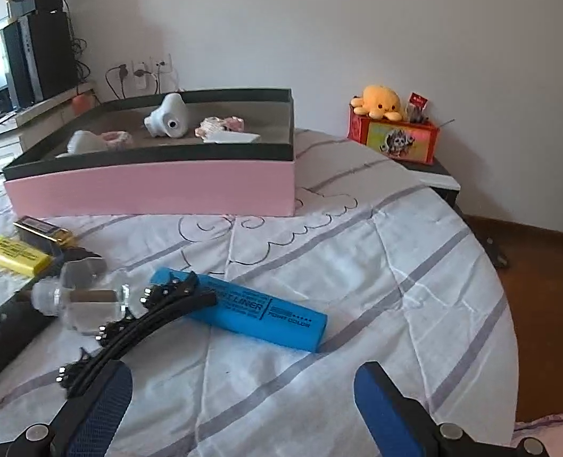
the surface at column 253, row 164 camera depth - 9.1 inches.
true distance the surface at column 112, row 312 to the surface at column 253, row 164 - 5.4 inches.
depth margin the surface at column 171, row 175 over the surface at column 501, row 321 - 2.7 inches.
